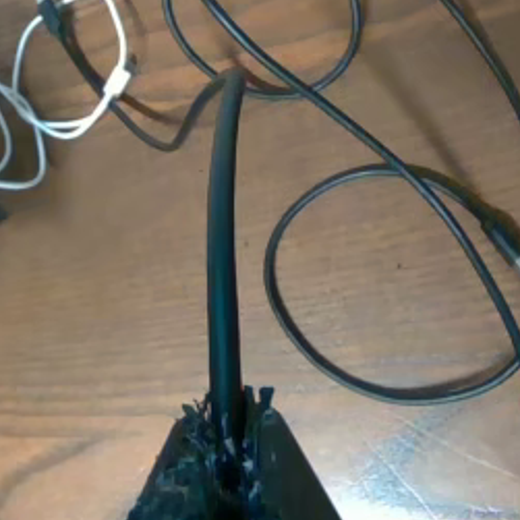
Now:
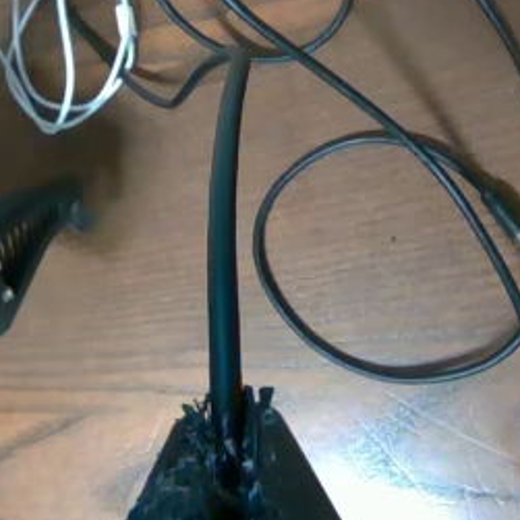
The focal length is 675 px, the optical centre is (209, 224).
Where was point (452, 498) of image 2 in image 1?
[459, 518]
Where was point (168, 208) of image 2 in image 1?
[182, 237]
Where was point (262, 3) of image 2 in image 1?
[273, 45]
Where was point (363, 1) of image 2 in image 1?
[368, 43]
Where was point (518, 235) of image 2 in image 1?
[517, 261]
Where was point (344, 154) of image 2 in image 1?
[351, 186]
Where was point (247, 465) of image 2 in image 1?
on the gripper
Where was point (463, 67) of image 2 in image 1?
[462, 105]
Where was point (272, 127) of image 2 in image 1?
[282, 161]
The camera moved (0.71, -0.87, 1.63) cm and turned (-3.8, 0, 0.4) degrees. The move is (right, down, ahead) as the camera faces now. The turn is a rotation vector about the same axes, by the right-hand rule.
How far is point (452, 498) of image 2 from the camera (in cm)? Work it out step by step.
In image 1: (459, 518)
Lens distortion: small
Corrected for the turn = (459, 518) rotated by (3.8, 0, -0.4) degrees = (454, 464)
Parallax in y = 464 - 498 = -34 px
Pixels from centre = 464 - 224 = 240 px
Depth = (focal length * move down - pixels from centre * move ahead) / parallax = (675 * (-0.87) - 240 * 1.63) / (-34) = (-587.25 - 391.2) / (-34) = -978.45 / (-34) = 28.8 cm
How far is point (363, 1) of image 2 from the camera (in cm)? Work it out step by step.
In image 1: (368, 43)
Lens distortion: small
Corrected for the turn = (368, 43) rotated by (3.8, 0, -0.4) degrees = (370, -7)
Parallax in y = -7 - 1 = -8 px, too small to triangulate
Estimated depth ≈ 33.1 cm
